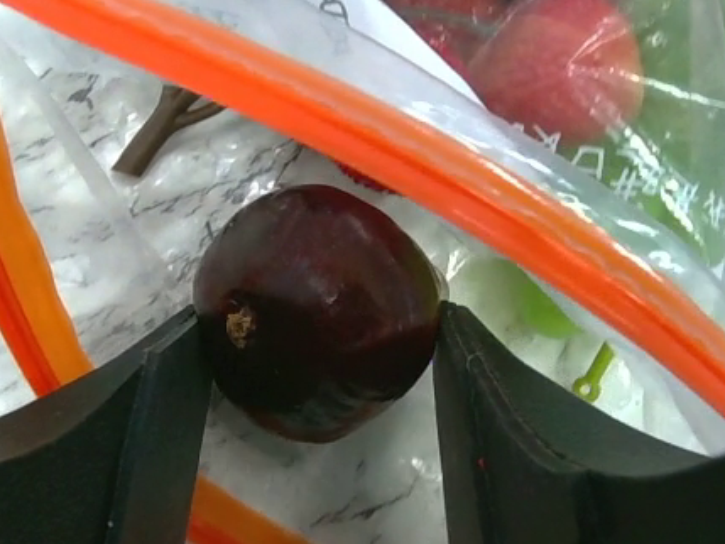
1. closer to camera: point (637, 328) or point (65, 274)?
It looks like point (637, 328) is nearer.
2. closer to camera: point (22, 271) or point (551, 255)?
It looks like point (551, 255) is nearer.
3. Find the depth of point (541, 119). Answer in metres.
Maybe 0.126 m.
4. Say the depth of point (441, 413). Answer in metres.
Approximately 0.140 m.
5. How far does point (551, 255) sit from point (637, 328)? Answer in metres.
About 0.016 m apart.
